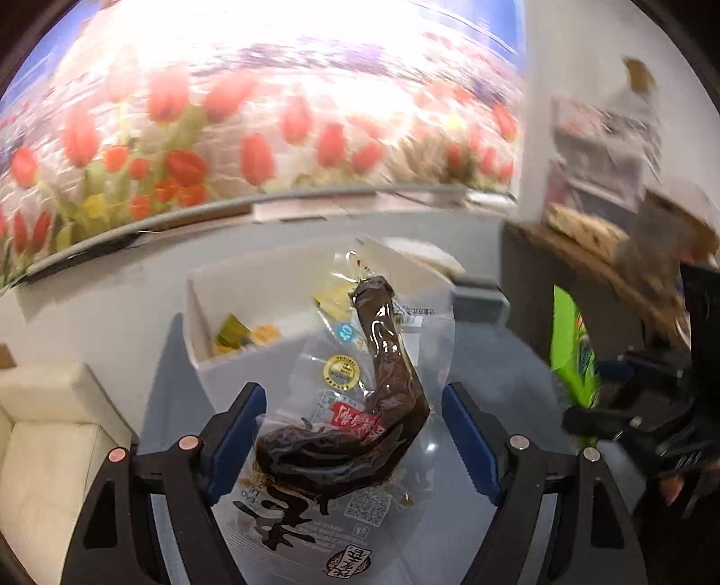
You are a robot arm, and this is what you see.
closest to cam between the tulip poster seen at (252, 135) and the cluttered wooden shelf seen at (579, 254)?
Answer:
tulip poster
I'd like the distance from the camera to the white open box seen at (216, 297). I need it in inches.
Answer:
14.3
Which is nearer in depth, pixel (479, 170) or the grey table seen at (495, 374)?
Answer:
grey table seen at (495, 374)
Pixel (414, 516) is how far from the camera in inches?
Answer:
7.6
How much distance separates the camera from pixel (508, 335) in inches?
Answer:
16.5
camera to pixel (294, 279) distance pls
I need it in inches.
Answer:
16.6
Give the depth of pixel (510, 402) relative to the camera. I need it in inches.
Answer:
11.8
